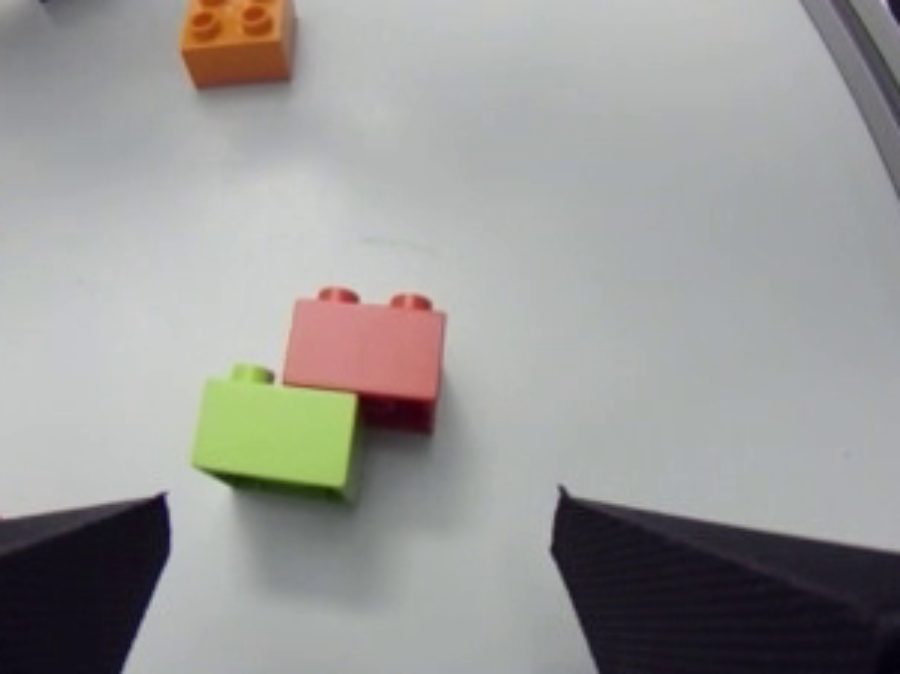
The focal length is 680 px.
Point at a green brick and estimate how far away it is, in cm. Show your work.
Location: (272, 430)
Edge pixels: (198, 421), (355, 439)
Size in pixels = √((355 − 198)² + (439 − 421)²) = 158 px
Real size ≈ 3.1 cm
Distance = focal length × real size ÷ size in pixels = 680 × 3.1 ÷ 158 = 13.3 cm
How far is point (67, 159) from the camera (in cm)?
19.8
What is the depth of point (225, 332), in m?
0.17
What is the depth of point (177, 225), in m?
0.18
